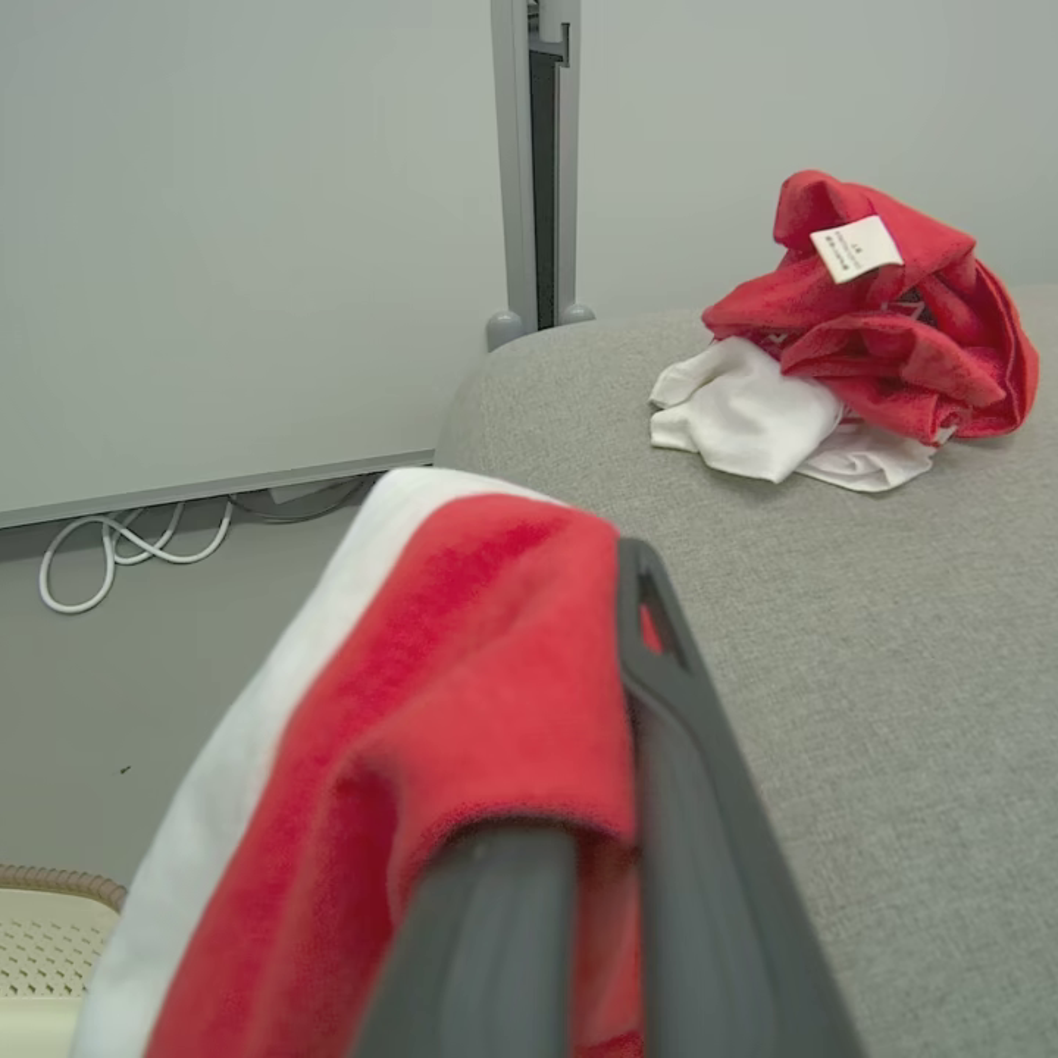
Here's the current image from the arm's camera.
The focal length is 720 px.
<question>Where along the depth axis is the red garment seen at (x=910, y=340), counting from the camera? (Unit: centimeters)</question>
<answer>28.9 cm</answer>
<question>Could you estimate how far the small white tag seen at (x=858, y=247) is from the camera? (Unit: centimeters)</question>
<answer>27.5 cm</answer>
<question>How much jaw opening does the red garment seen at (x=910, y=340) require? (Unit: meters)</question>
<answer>0.081 m</answer>
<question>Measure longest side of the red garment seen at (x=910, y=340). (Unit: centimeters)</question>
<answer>13.0 cm</answer>
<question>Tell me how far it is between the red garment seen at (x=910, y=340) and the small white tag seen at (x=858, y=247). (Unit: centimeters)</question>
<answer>4.4 cm</answer>
